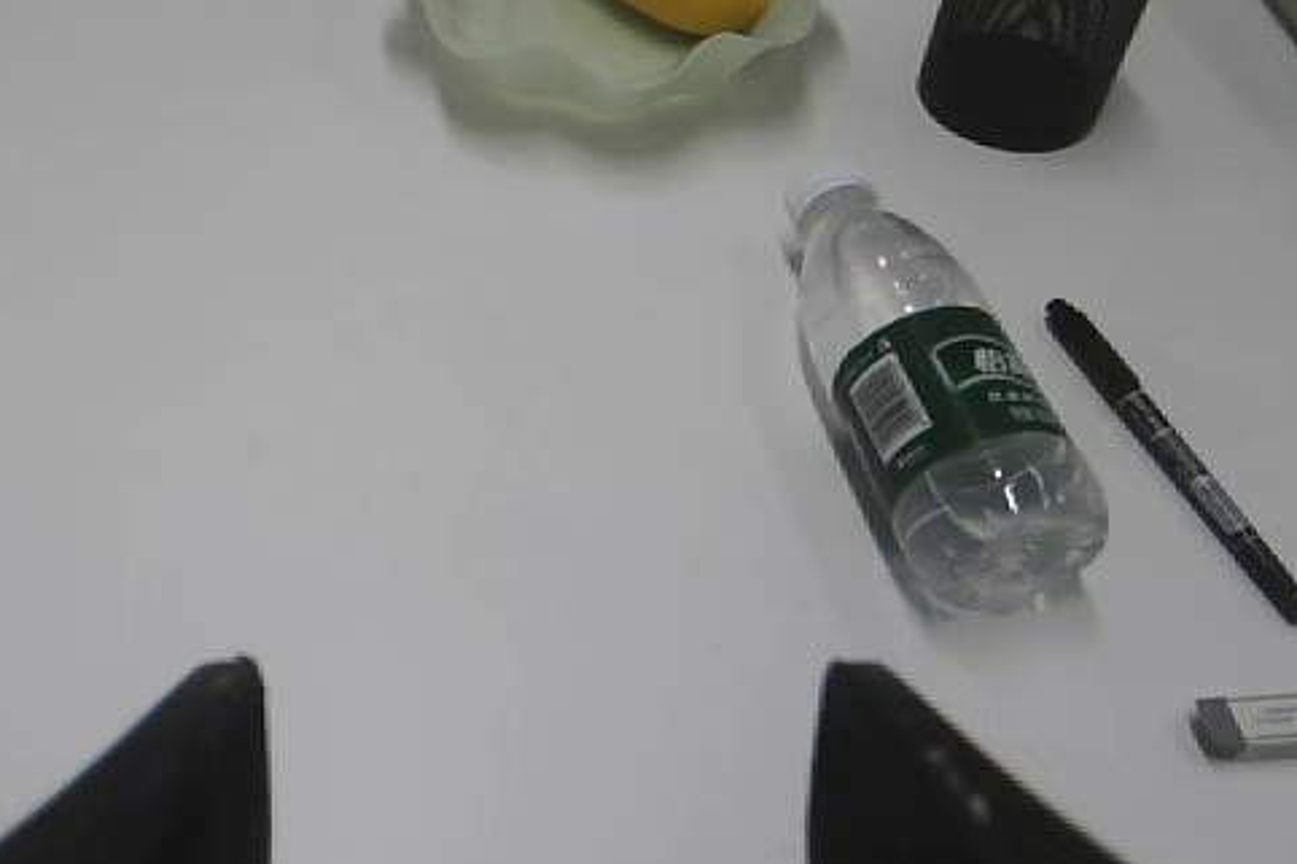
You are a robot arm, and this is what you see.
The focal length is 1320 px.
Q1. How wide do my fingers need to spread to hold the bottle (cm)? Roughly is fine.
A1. About 7 centimetres across.

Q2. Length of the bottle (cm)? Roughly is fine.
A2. Around 16 centimetres, longest side.

